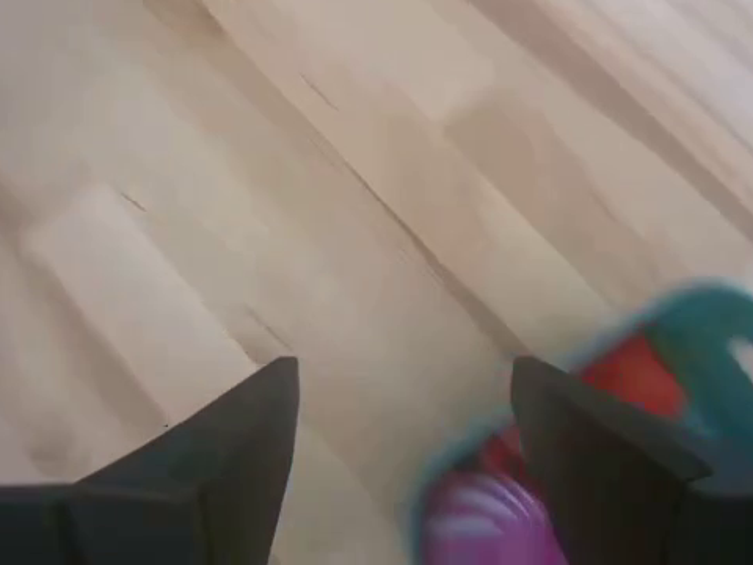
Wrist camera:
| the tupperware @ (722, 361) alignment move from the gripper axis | 131 millimetres right and 43 millimetres down. |
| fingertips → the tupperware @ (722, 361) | 159 millimetres. |
